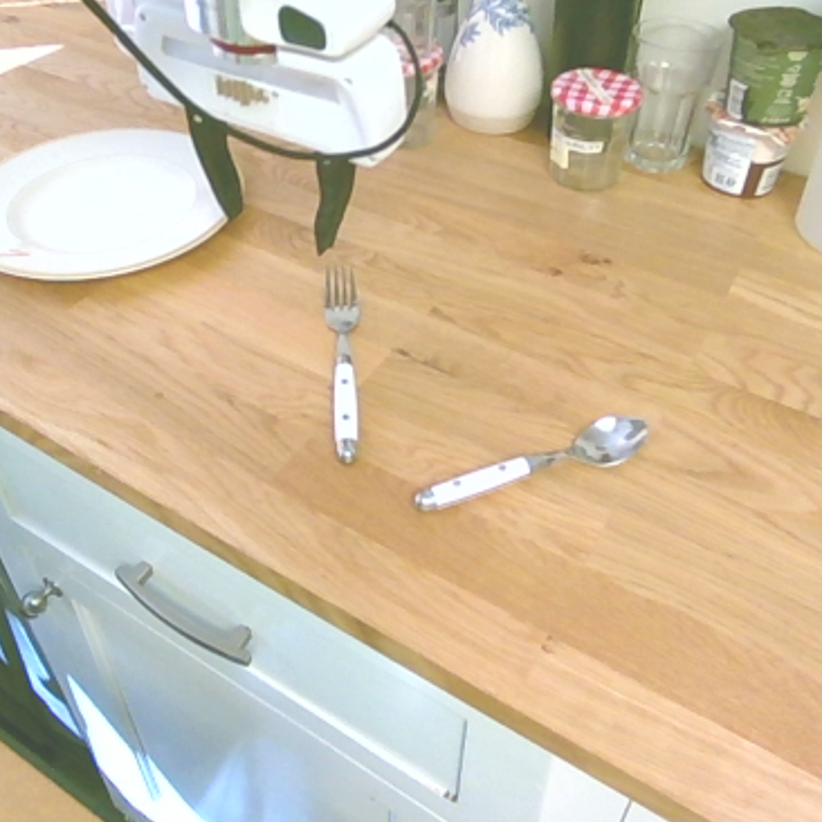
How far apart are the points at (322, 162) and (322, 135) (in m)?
0.03
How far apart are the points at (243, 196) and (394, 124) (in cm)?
17.6
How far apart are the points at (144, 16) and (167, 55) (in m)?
0.03
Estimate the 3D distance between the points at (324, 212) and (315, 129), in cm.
7.1
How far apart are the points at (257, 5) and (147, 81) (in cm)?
15.1
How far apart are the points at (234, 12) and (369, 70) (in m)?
0.08
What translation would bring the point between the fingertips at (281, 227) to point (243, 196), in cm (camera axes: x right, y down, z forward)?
-3.1, -2.5, 1.3
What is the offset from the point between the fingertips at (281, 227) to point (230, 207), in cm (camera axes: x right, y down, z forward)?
-3.9, -1.5, 0.3
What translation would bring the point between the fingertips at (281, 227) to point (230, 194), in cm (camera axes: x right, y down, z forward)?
-3.8, -2.5, -0.3
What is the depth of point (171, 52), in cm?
59.1
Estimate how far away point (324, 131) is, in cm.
56.0
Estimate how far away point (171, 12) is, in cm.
56.9
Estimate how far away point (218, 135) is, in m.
0.63
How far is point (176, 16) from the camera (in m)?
0.57
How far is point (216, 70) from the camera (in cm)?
57.9
